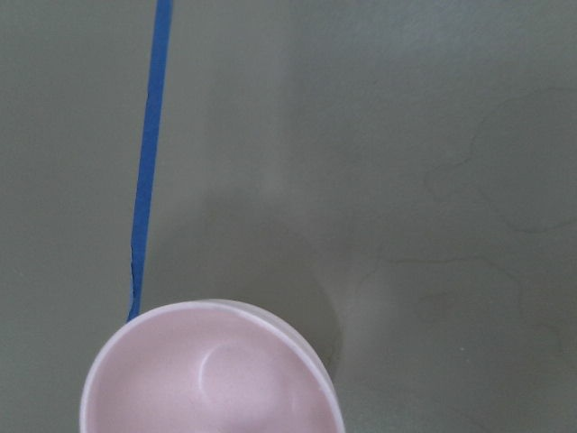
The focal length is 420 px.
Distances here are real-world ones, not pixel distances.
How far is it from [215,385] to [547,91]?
22.6 centimetres

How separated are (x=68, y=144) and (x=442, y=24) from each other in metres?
0.219

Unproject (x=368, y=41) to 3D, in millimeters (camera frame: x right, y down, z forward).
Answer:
(41, -88, 212)

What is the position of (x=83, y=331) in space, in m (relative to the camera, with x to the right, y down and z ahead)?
(-0.125, 0.071, 0.253)

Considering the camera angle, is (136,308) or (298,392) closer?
(298,392)

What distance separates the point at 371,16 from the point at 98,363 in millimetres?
213

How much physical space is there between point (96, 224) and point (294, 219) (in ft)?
0.394

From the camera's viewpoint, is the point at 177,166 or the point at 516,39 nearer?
the point at 516,39

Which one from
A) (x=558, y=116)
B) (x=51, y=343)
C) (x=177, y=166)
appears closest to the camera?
(x=558, y=116)

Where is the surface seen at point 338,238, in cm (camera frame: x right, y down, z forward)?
(2.6, 1.2, 22.0)

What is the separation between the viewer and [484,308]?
20.7cm

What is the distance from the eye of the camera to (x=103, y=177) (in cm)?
24.5

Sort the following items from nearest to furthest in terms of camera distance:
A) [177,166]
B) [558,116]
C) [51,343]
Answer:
1. [558,116]
2. [177,166]
3. [51,343]

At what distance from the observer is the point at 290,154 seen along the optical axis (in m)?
0.223

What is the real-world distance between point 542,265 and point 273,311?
5.39 inches

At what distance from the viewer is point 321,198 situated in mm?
221

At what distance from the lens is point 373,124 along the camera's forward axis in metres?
0.214

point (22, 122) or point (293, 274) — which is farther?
point (22, 122)

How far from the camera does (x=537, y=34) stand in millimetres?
197

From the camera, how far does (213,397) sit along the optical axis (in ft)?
0.749

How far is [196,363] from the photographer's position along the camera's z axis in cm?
22.6

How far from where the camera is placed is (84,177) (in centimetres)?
24.8

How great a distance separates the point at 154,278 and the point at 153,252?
1.5 centimetres
